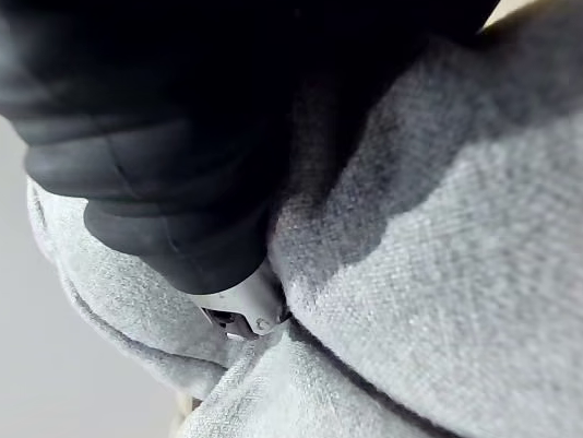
**Question:** Tell me the distance from the viewpoint to the surface at (423, 148).
[A] 5.5 centimeters
[B] 9.7 centimeters
**Answer:** A

**Question:** Tell me the distance from the viewpoint to the cushion at (464, 248).
[A] 5.0 centimeters
[B] 0.8 centimeters
[C] 1.5 centimeters
[D] 2.8 centimeters
**Answer:** A

**Question:** Tell me the distance from the viewpoint to the surface at (344, 214).
[A] 3.3 centimeters
[B] 12.1 centimeters
[C] 6.4 centimeters
**Answer:** C

**Question:** Tell me the distance from the viewpoint to the surface at (310, 270).
[A] 6.6 centimeters
[B] 3.5 centimeters
[C] 1.9 centimeters
**Answer:** A

**Question:** Tell me the distance from the viewpoint to the surface at (188, 376).
[A] 18.5 centimeters
[B] 11.5 centimeters
**Answer:** B

**Question:** Tell me the distance from the viewpoint to the surface at (377, 286).
[A] 10.6 centimeters
[B] 5.9 centimeters
**Answer:** B

**Question:** What's the range from the camera to the surface at (366, 288)?
[A] 1.3 centimeters
[B] 2.8 centimeters
[C] 6.0 centimeters
**Answer:** C

